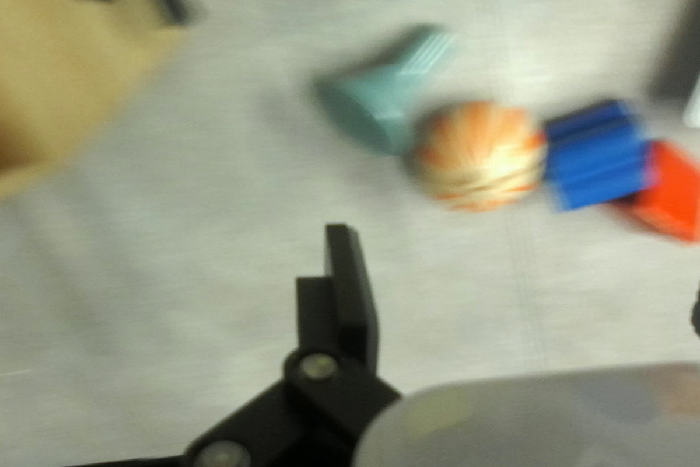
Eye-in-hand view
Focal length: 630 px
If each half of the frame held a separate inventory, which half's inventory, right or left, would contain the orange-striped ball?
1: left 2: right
2
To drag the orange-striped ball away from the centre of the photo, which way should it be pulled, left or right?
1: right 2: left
1
